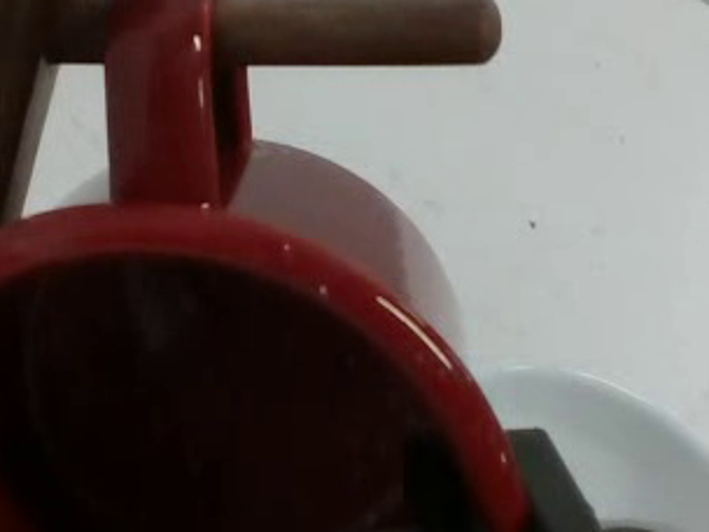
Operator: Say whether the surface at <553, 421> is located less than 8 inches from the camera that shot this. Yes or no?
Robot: no
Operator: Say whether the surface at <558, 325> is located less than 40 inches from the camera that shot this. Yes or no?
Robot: yes
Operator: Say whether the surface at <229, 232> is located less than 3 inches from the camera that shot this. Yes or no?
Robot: no
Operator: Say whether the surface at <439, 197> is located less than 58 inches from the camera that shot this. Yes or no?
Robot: yes
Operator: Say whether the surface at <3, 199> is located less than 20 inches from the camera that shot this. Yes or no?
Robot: yes
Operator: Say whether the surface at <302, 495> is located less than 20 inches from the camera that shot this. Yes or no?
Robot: yes
